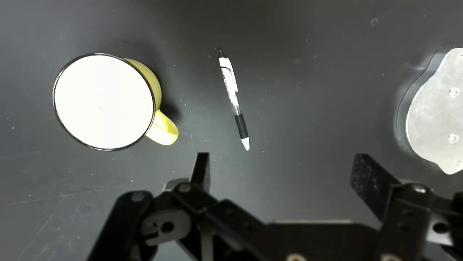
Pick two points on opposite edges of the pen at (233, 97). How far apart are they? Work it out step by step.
Real span ≈ 14.1 cm
Endpoints: (221, 50), (248, 150)
Apparent span = √((248 − 221)² + (150 − 50)²) = 104 px
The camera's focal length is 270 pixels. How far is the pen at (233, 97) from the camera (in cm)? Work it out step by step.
Distance from the camera = focal length × real span / apparent span = 270 × 14.1 / 104 = 36.6 cm
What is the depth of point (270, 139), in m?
0.382
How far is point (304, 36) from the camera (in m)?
0.347
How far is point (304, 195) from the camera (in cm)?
41.5
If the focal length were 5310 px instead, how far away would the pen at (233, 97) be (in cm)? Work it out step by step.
Distance from the camera = focal length × real span / apparent span = 5310 × 14.1 / 104 = 719.9 cm
